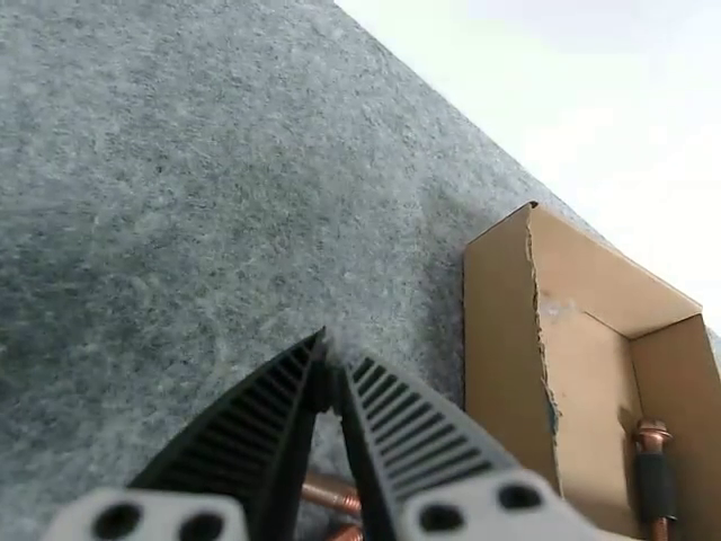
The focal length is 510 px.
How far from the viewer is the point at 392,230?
0.269 meters

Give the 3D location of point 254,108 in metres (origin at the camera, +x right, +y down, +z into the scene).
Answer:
(-0.052, -0.079, 0.250)

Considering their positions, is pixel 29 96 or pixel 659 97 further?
pixel 659 97

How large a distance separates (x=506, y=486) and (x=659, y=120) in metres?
0.335

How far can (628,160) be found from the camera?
1.171ft

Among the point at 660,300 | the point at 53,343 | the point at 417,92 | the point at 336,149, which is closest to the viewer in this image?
the point at 53,343

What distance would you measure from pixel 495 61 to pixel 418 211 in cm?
12.8

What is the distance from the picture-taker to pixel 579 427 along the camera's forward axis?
0.919ft

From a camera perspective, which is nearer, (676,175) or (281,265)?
(281,265)

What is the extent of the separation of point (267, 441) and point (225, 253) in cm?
12.2

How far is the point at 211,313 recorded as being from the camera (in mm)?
189

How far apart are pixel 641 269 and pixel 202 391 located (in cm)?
24.8

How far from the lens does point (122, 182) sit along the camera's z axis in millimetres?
193

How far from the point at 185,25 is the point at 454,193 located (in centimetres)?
17.5

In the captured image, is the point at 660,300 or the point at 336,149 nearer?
the point at 336,149

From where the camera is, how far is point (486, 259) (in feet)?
0.888

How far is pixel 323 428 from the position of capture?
0.194 m

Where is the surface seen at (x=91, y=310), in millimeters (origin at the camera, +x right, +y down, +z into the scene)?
(-88, 13, 166)

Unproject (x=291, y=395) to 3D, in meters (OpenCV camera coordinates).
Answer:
(-0.015, 0.027, 0.109)

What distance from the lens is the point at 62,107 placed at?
0.193 meters

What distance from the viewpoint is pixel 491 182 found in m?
0.348

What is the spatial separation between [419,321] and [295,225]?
76 mm

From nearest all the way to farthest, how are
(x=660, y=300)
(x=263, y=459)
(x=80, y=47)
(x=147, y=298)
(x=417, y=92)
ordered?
(x=263, y=459), (x=147, y=298), (x=80, y=47), (x=660, y=300), (x=417, y=92)
